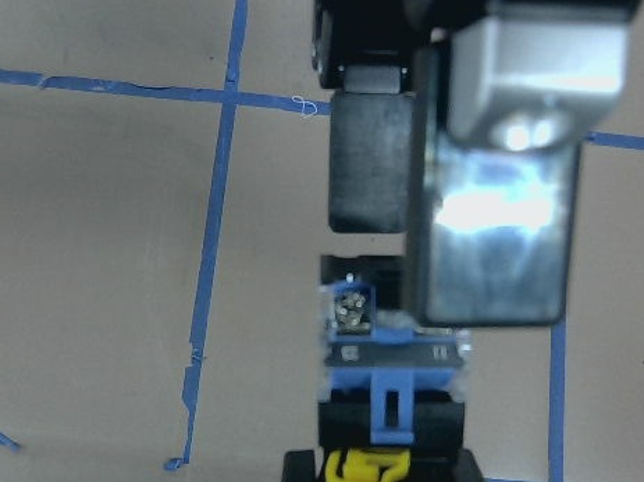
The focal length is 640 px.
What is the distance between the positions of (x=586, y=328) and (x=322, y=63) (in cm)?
32.6

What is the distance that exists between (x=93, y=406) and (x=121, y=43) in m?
0.256

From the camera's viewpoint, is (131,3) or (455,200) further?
(131,3)

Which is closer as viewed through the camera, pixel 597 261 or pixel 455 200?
pixel 455 200

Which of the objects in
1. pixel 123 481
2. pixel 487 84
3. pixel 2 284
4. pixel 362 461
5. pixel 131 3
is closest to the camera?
pixel 487 84

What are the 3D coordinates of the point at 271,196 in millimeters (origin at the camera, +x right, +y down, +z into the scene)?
(-35, -31, 448)

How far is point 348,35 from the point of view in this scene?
0.537 ft

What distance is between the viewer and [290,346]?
0.424 m

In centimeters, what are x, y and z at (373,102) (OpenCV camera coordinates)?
(1.4, -3.7, 17.2)

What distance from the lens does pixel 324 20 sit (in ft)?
0.538

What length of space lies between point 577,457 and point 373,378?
0.349 metres

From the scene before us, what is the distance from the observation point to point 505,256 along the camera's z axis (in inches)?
3.60

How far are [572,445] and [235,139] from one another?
0.306m

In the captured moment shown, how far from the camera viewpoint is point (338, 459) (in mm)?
125

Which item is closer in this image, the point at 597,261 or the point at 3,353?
the point at 3,353

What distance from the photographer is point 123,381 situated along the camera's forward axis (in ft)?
1.364

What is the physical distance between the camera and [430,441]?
0.415 ft

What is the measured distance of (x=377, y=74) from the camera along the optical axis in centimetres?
17.2

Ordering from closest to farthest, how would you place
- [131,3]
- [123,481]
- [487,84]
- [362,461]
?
[487,84] < [362,461] < [123,481] < [131,3]

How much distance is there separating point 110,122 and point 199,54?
80mm

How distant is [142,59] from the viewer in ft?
1.538

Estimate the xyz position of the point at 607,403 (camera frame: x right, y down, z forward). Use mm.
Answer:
(188, 108, 422)

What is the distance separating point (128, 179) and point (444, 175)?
0.389 metres
